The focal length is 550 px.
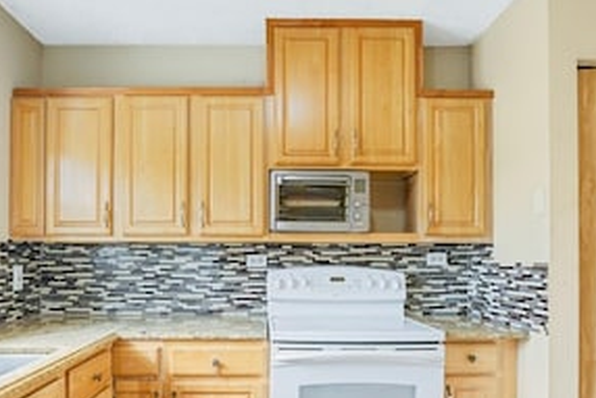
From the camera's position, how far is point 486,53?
3008mm

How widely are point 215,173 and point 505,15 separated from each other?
158 centimetres

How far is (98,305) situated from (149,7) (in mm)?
1565

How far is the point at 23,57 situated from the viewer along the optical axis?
292 cm

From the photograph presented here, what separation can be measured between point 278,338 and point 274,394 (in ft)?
0.81

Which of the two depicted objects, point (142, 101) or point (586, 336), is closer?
point (586, 336)

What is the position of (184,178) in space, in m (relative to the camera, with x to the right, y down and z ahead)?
(-0.58, -0.09, 2.81)

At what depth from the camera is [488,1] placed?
2.71 meters

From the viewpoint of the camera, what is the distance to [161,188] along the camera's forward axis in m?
2.80

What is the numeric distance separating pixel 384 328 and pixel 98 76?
2.08 metres

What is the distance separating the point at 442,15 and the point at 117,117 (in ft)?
5.55

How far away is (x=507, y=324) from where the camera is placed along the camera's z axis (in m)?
2.63

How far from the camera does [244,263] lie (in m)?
3.04

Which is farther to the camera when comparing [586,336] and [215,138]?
[215,138]

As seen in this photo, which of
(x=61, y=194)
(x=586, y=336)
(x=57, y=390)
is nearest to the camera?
(x=57, y=390)

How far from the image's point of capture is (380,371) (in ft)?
7.63

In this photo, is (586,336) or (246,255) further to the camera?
(246,255)

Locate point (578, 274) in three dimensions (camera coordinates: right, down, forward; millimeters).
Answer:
(1133, 320, 2248)

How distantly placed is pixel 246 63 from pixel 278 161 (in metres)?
0.68

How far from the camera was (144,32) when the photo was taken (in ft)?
9.80

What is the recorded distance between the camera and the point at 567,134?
2306 mm

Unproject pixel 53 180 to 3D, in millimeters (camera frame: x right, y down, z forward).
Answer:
(-1252, -78, 2789)

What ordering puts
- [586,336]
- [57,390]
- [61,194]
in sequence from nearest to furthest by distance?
[57,390], [586,336], [61,194]
